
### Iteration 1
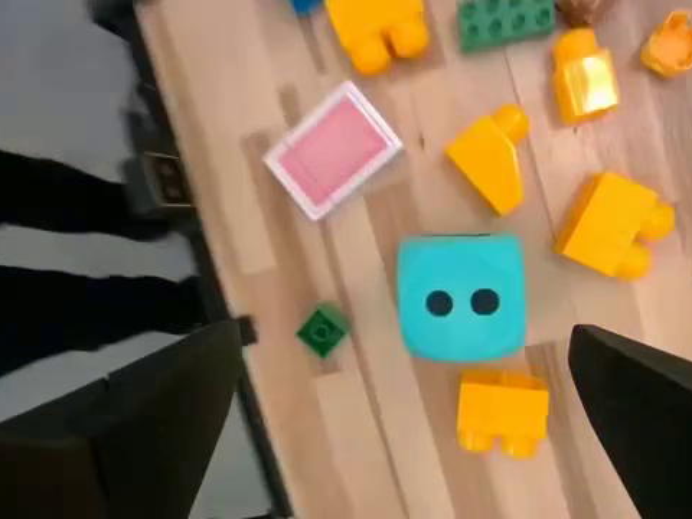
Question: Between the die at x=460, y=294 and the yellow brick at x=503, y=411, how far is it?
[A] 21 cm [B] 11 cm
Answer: [B]

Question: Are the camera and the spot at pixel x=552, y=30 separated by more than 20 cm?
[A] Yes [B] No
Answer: [A]


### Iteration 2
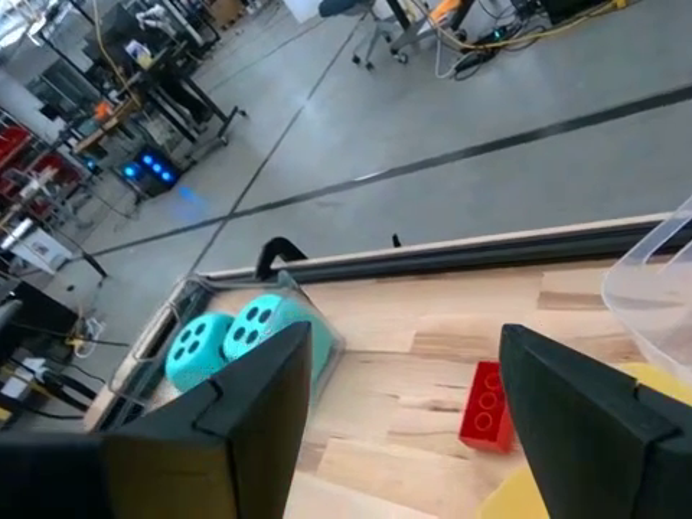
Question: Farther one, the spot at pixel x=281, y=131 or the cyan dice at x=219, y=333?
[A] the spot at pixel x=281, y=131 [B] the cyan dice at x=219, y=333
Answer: [A]

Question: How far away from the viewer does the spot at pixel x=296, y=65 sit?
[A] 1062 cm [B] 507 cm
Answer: [B]

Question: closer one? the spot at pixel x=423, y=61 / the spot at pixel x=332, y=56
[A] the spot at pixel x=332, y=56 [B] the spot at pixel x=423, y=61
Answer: [B]

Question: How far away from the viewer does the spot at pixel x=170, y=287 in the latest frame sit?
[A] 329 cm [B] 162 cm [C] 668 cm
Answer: [A]

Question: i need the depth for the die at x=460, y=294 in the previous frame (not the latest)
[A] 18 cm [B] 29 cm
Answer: [B]


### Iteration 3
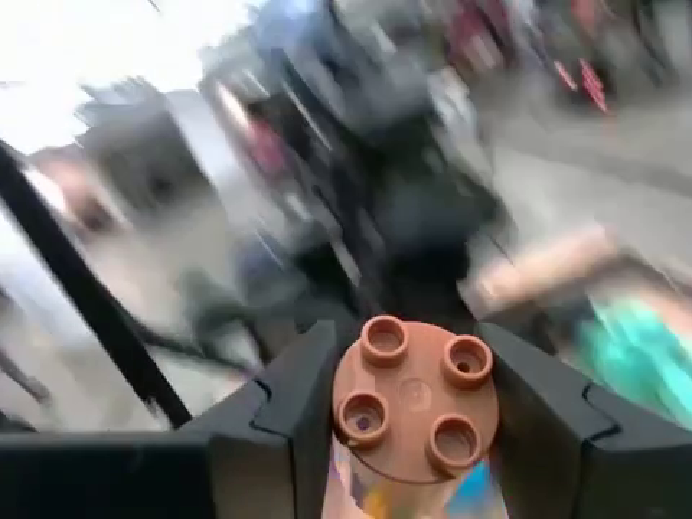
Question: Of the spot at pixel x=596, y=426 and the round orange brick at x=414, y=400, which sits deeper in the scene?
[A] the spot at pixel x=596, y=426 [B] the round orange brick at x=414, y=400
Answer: [B]

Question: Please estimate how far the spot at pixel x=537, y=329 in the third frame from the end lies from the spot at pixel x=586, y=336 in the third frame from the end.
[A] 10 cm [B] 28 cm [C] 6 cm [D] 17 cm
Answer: [B]

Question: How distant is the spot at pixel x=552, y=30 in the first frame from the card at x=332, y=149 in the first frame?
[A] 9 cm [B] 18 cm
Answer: [B]


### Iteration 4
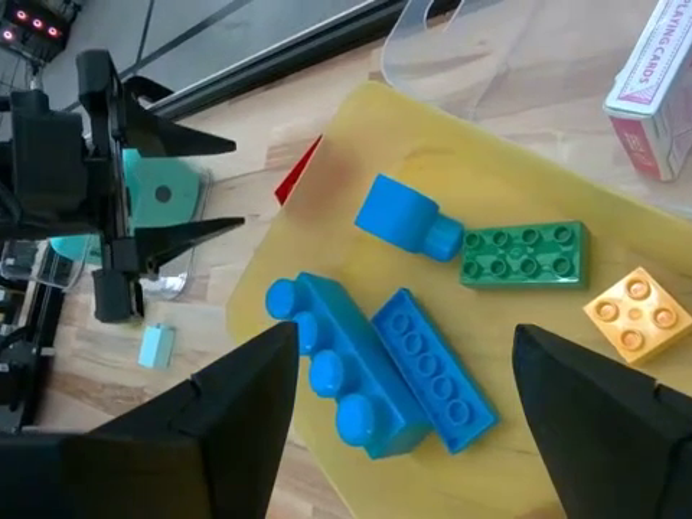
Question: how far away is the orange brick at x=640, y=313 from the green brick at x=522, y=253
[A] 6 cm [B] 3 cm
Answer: [A]

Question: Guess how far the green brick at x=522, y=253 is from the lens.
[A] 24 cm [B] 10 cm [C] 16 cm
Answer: [A]

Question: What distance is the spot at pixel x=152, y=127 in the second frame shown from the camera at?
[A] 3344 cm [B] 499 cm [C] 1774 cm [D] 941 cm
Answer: [B]

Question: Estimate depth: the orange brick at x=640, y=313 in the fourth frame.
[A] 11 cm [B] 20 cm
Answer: [B]

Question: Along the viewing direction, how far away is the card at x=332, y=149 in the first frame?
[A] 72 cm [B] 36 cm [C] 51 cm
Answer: [B]

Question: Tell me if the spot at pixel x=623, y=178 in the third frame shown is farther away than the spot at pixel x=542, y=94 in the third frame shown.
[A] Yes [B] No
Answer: [B]

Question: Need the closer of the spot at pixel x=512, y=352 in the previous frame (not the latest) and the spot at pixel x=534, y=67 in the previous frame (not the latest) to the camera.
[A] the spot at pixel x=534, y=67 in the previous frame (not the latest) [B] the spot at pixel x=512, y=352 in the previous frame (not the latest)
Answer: [B]

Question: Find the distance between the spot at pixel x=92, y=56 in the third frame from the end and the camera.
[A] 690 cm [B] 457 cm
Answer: [B]

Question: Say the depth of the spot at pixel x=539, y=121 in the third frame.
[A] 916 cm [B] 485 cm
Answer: [B]

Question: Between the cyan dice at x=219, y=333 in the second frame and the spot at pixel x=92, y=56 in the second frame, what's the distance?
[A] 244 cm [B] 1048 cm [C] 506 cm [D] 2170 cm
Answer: [C]

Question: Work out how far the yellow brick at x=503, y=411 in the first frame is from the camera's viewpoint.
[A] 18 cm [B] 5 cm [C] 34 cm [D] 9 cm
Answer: [C]

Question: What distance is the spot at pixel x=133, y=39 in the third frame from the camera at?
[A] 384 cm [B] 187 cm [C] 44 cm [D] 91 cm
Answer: [A]

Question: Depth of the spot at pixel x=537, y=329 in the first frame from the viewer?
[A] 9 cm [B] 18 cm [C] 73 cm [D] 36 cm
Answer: [D]

